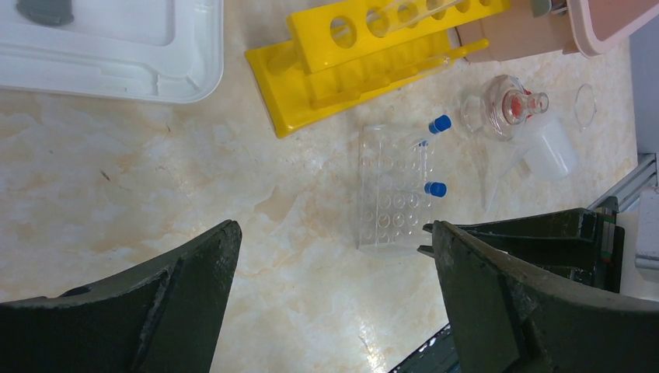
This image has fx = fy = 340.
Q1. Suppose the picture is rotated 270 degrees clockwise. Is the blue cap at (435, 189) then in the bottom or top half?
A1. Top

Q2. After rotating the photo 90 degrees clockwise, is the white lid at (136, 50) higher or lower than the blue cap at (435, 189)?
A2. Higher

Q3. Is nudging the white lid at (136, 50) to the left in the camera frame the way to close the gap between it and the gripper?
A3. No

